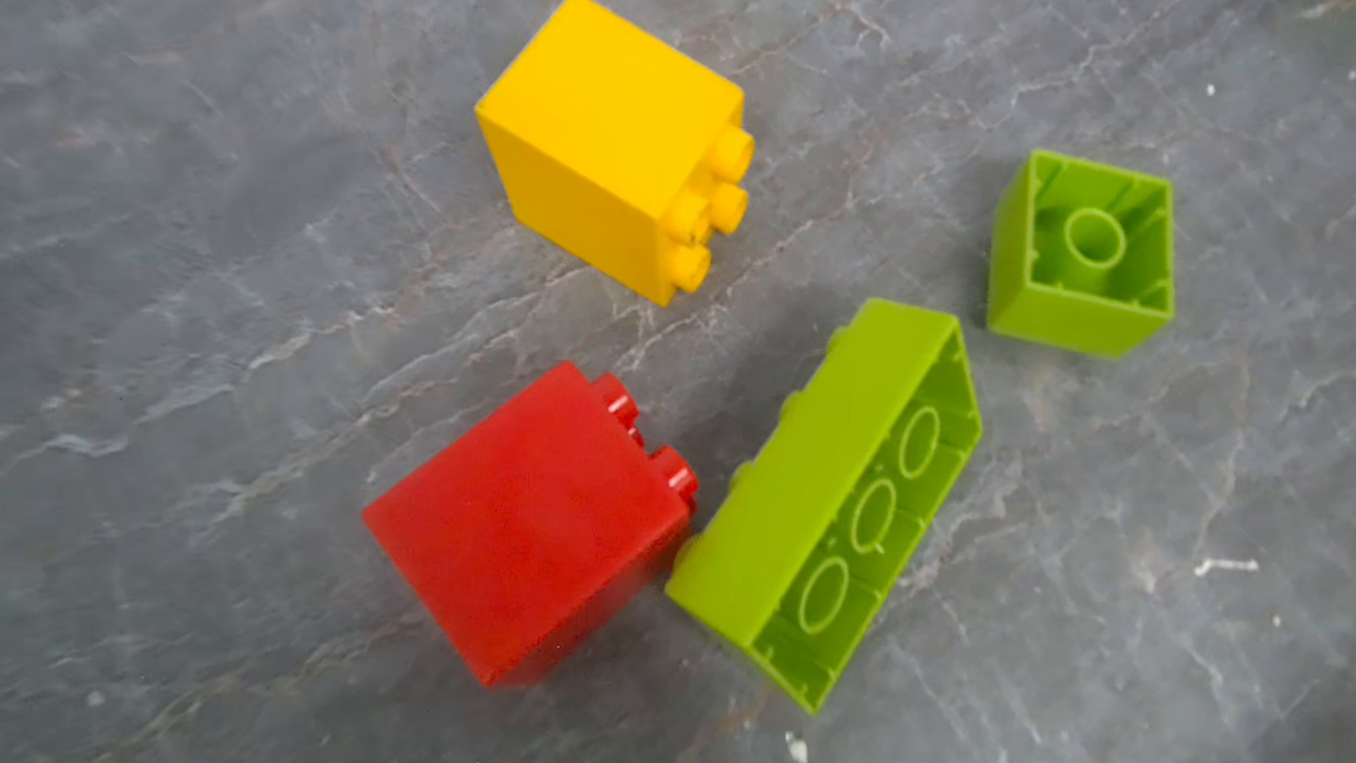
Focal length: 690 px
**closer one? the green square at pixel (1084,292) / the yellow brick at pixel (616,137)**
The yellow brick

